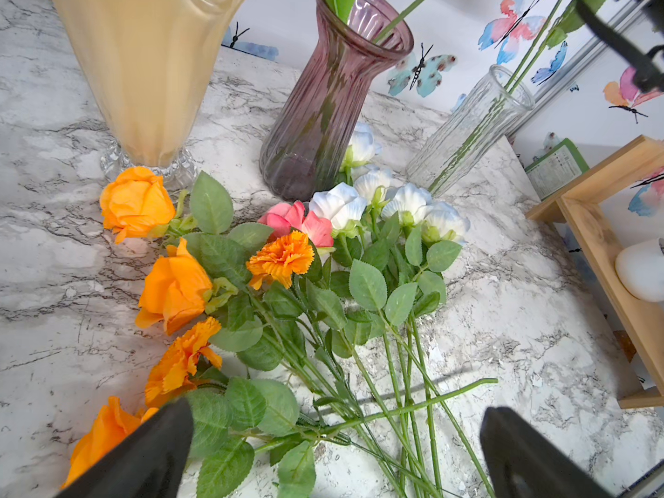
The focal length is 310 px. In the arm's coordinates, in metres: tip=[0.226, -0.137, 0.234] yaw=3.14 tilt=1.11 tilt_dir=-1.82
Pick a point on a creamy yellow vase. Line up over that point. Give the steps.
Creamy yellow vase: pixel (146, 12)
Going straight down, the gripper lands at: (229, 446)
Offset right in the image ≈ -0.107 m
Offset up in the image ≈ 0.194 m
Image right, in the arm's axes = (cos(yaw), sin(yaw)) = (cos(3.14), sin(3.14)) = (-1.000, 0.002)
Image up, in the arm's axes = (-sin(yaw), cos(yaw)) = (-0.002, -1.000)
Move = offset right × image right + offset up × image up = -0.107 × (-1.000, 0.002) + 0.194 × (-0.002, -1.000) = (0.107, -0.194) m
Goal = tip + move = (0.226, -0.137) + (0.107, -0.194) = (0.333, -0.331) m
Distance to move = √(0.107² + (-0.194)²) = 0.222 m
Lined up before moving (within 0.02 m)? 0.222 ≥ 0.02, so no
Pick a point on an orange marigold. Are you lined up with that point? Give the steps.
Orange marigold: pixel (283, 259)
Going straight down, the gripper lands at: (229, 446)
Offset right in the image ≈ 0.017 m
Offset up in the image ≈ 0.134 m
Image right, in the arm's axes = (cos(yaw), sin(yaw)) = (cos(3.14), sin(3.14)) = (-1.000, 0.002)
Image up, in the arm's axes = (-sin(yaw), cos(yaw)) = (-0.002, -1.000)
Move = offset right × image right + offset up × image up = 0.017 × (-1.000, 0.002) + 0.134 × (-0.002, -1.000) = (-0.017, -0.134) m
Goal = tip + move = (0.226, -0.137) + (-0.017, -0.134) = (0.209, -0.271) m
Distance to move = √((-0.017)² + (-0.134)²) = 0.135 m
Lined up (within 0.02 m)? 0.135 ≥ 0.02, so no
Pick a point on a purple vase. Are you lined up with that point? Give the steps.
Purple vase: pixel (304, 145)
Going straight down, the gripper lands at: (229, 446)
Offset right in the image ≈ 0.027 m
Offset up in the image ≈ 0.268 m
Image right, in the arm's axes = (cos(yaw), sin(yaw)) = (cos(3.14), sin(3.14)) = (-1.000, 0.002)
Image up, in the arm's axes = (-sin(yaw), cos(yaw)) = (-0.002, -1.000)
Move = offset right × image right + offset up × image up = 0.027 × (-1.000, 0.002) + 0.268 × (-0.002, -1.000) = (-0.028, -0.268) m
Goal = tip + move = (0.226, -0.137) + (-0.028, -0.268) = (0.198, -0.405) m
Distance to move = √((-0.028)² + (-0.268)²) = 0.269 m
Lined up (within 0.02 m)? 0.269 ≥ 0.02, so no
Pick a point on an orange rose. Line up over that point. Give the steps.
Orange rose: pixel (137, 205)
Going straight down, the gripper lands at: (229, 446)
Offset right in the image ≈ -0.112 m
Offset up in the image ≈ 0.172 m
Image right, in the arm's axes = (cos(yaw), sin(yaw)) = (cos(3.14), sin(3.14)) = (-1.000, 0.002)
Image up, in the arm's axes = (-sin(yaw), cos(yaw)) = (-0.002, -1.000)
Move = offset right × image right + offset up × image up = -0.112 × (-1.000, 0.002) + 0.172 × (-0.002, -1.000) = (0.112, -0.172) m
Goal = tip + move = (0.226, -0.137) + (0.112, -0.172) = (0.338, -0.309) m
Distance to move = √(0.112² + (-0.172)²) = 0.205 m
Lined up before moving (within 0.02 m)? 0.205 ≥ 0.02, so no
